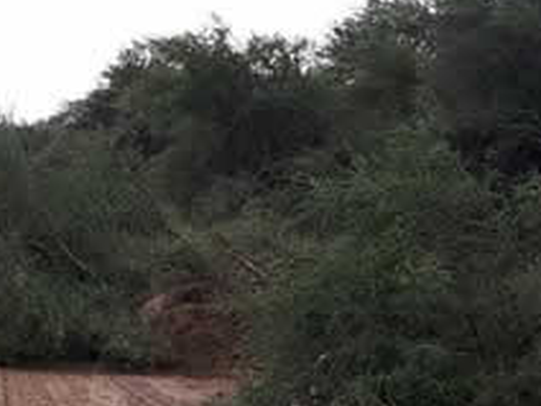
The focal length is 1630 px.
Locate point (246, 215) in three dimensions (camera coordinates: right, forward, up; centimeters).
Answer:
(-32, 2166, -17)

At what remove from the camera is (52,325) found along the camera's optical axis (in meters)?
20.7

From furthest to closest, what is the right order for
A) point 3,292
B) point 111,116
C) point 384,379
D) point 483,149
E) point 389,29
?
1. point 111,116
2. point 389,29
3. point 483,149
4. point 3,292
5. point 384,379

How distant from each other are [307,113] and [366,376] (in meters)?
25.1

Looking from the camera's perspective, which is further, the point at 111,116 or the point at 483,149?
the point at 111,116

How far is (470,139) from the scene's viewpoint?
110 feet

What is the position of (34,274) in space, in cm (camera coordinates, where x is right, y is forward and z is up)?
(-313, 2149, -95)

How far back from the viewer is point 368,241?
1243 centimetres

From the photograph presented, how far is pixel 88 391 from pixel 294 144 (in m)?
19.0

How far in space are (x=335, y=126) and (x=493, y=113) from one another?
5152mm

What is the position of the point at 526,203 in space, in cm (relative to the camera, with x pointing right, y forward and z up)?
(203, 1293, 0)

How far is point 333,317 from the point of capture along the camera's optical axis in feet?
39.5

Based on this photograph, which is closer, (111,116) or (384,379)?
(384,379)

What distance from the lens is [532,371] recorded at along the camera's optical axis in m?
11.5

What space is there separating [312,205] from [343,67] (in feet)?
88.3

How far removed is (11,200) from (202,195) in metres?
13.0

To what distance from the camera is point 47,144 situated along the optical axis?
24452 millimetres

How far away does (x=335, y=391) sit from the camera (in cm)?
1193

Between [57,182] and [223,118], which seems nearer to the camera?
[57,182]

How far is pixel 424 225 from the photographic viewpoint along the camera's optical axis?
41.3 ft

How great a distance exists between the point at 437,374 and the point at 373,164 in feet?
7.65

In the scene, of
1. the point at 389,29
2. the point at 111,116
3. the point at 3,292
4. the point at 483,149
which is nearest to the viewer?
the point at 3,292

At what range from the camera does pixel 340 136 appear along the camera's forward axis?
35.9 meters
